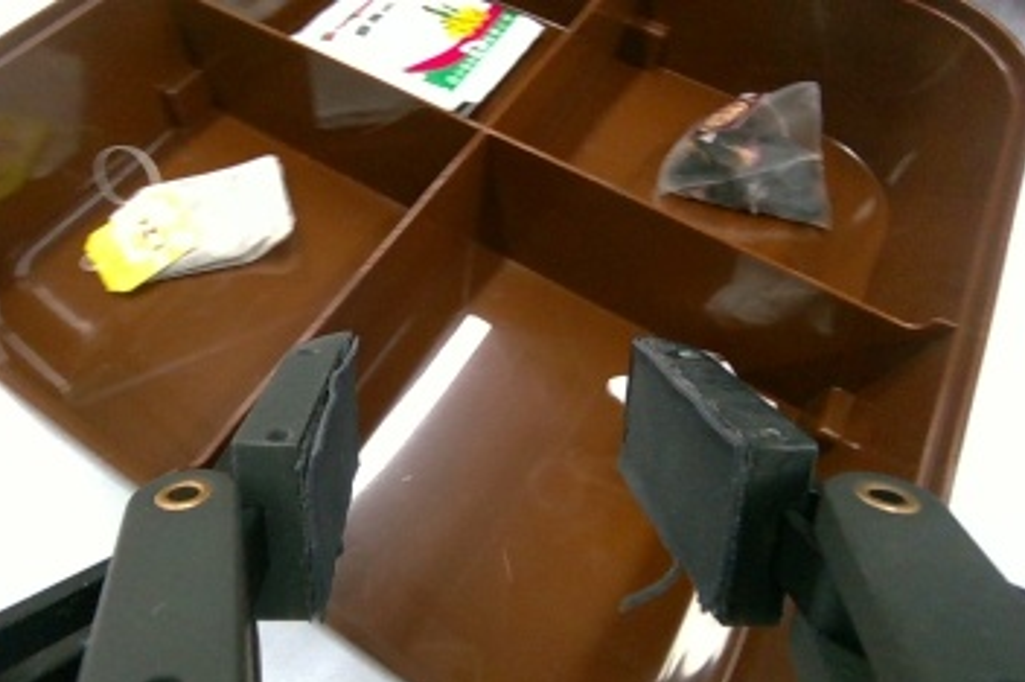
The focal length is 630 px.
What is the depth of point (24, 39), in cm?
18.3
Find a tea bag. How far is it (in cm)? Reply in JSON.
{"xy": [743, 164], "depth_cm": 21.2}
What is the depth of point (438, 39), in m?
0.257
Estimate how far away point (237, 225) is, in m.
0.209
